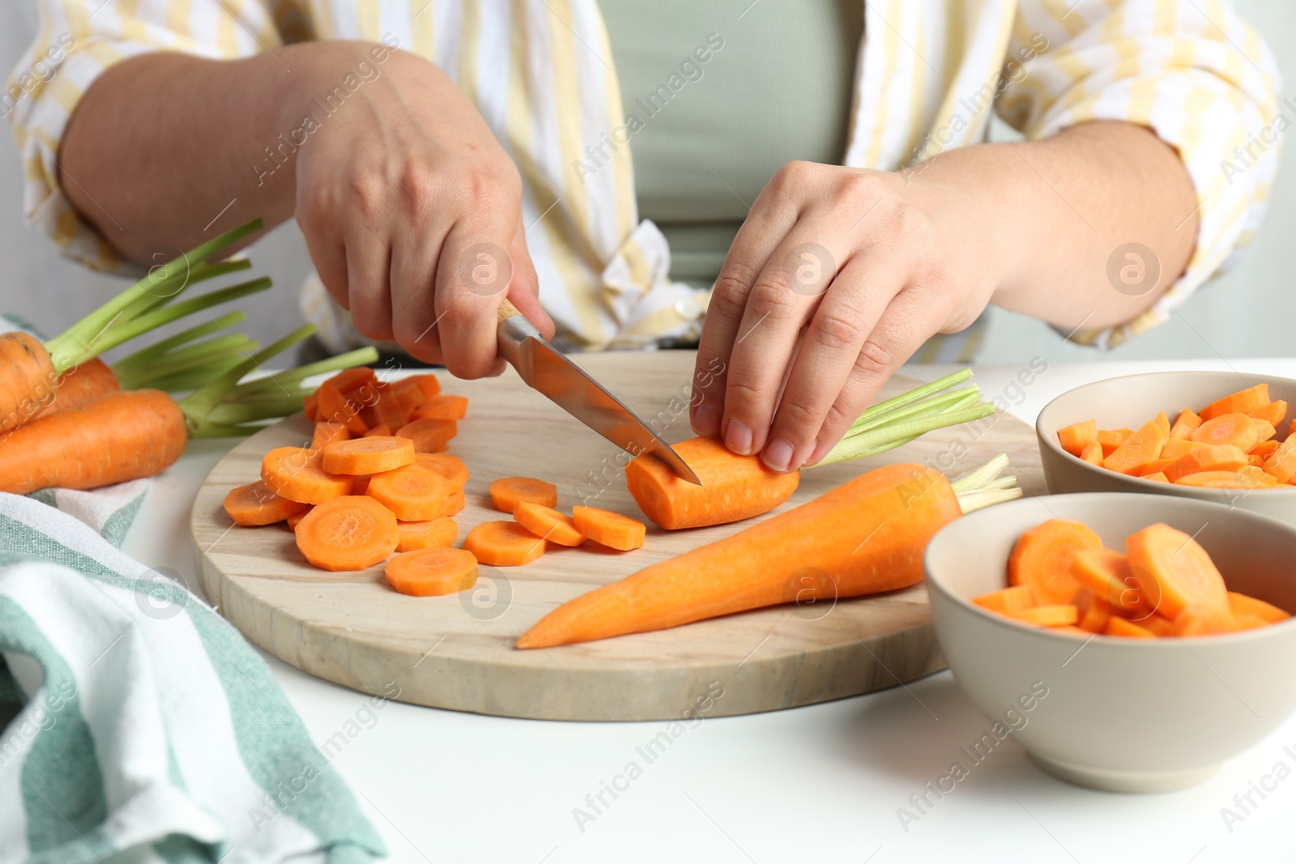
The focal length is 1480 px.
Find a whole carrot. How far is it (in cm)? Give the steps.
Pixel: (778, 559)
Edge pixels: (517, 644), (1019, 492)
Apparent size = √((1019 - 517)² + (644 - 492)²) = 525 px
True size ≈ 17.9 cm
Depth = focal length × true size / apparent size = 1480 × 17.9 / 525 = 50.5 cm
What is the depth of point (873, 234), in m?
0.540
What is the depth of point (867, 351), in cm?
54.4
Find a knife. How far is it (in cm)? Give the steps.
Pixel: (581, 393)
Edge pixels: (498, 320), (700, 483)
Apparent size = √((700 - 498)² + (483 - 320)²) = 260 px
True size ≈ 10.0 cm
Depth = focal length × true size / apparent size = 1480 × 10.0 / 260 = 56.9 cm
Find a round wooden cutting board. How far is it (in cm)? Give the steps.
Pixel: (522, 597)
Edge pixels: (204, 578), (1040, 487)
Apparent size = √((1040 - 204)² + (578 - 487)²) = 841 px
True size ≈ 28.1 cm
Depth = focal length × true size / apparent size = 1480 × 28.1 / 841 = 49.5 cm
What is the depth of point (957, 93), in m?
0.778
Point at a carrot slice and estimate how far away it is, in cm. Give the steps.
Pixel: (347, 534)
Edge pixels: (297, 539), (395, 529)
Apparent size = √((395 - 297)² + (539 - 529)²) = 99 px
True size ≈ 3.6 cm
Depth = focal length × true size / apparent size = 1480 × 3.6 / 99 = 53.8 cm
